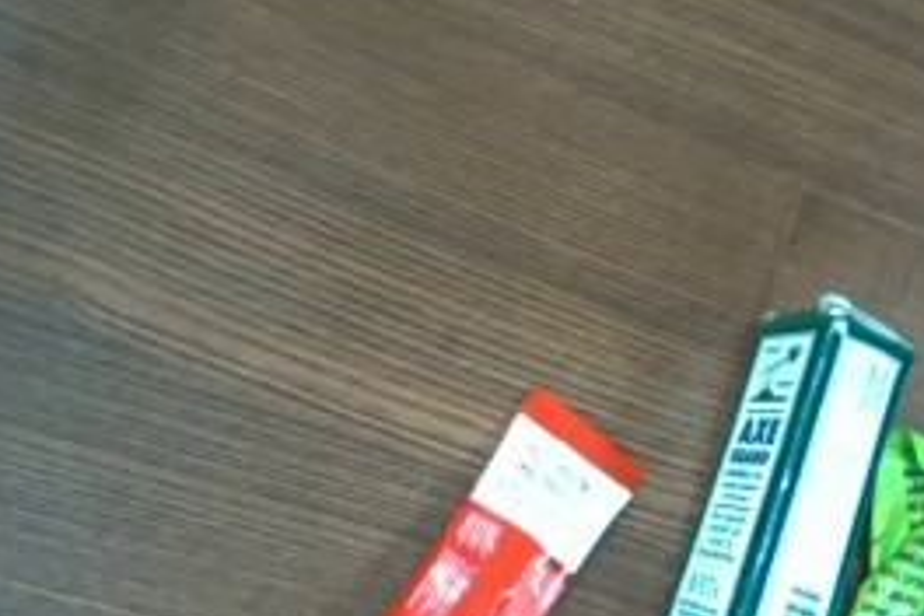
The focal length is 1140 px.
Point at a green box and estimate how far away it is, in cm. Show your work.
Pixel: (782, 544)
Edges: (711, 487), (864, 538)
Span in the image = √((864 - 711)² + (538 - 487)²) = 161 px
True span ≈ 3.6 cm
Distance from the camera = focal length × true span / span in the image = 1140 × 3.6 / 161 = 25.5 cm
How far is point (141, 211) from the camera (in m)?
0.257
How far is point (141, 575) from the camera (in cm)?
24.9
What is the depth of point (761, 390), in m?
0.275
